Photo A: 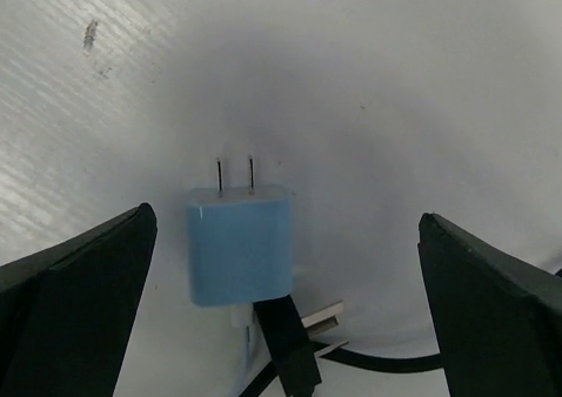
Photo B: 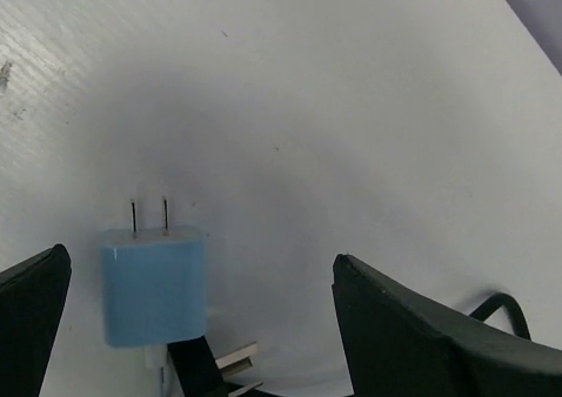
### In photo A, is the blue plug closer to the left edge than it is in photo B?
No.

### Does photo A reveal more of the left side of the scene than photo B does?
Yes.

